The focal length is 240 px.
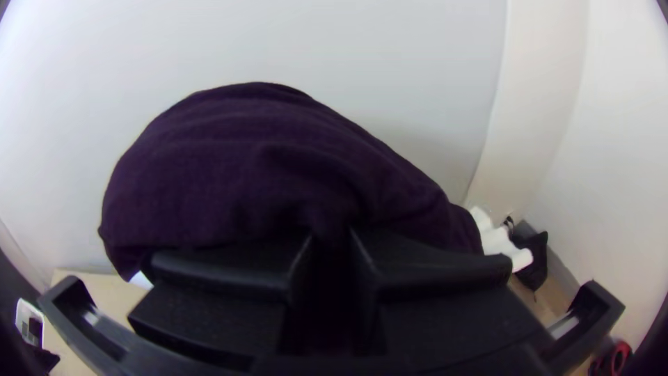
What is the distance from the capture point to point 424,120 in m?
0.473

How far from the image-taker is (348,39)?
0.336 m

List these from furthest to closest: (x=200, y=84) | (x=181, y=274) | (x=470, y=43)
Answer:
(x=470, y=43) > (x=200, y=84) > (x=181, y=274)

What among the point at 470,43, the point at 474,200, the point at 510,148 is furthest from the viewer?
the point at 474,200

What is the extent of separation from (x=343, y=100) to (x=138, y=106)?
34.0cm

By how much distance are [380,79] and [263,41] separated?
0.668 ft

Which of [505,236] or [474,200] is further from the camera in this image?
[474,200]

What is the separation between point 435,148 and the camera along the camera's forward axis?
1.748 feet

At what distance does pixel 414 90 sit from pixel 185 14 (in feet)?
1.342

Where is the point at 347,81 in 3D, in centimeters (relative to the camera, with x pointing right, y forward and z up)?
(2.1, 37.5, 12.6)

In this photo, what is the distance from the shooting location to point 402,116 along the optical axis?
0.450m

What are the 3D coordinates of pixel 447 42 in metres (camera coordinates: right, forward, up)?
(0.220, 0.390, 0.228)

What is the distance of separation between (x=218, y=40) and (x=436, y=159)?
52.5 cm

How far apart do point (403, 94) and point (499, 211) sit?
1.737ft

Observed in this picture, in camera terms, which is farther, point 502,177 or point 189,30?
point 502,177

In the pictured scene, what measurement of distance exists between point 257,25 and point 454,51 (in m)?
0.373

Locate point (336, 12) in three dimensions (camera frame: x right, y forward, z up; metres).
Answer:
(0.003, 0.306, 0.218)

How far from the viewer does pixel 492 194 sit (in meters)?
0.639

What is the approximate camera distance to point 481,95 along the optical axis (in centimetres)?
49.5

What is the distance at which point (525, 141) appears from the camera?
52.0 cm

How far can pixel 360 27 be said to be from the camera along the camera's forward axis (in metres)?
0.330

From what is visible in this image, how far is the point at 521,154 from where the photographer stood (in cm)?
53.4

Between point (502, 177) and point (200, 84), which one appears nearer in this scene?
point (200, 84)
